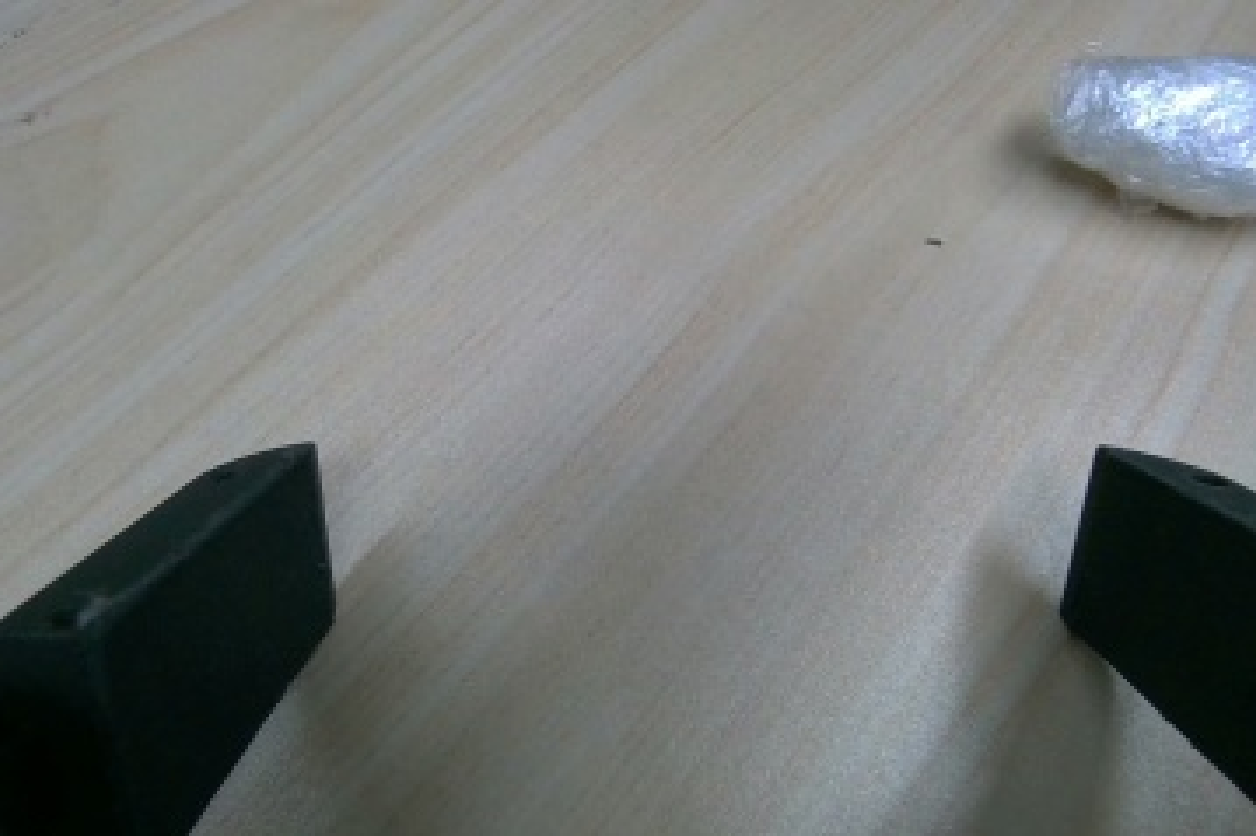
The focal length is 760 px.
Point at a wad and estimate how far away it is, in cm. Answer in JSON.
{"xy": [1219, 138], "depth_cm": 11.6}
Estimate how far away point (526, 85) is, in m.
0.14
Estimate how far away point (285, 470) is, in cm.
7.4
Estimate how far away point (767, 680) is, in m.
0.09
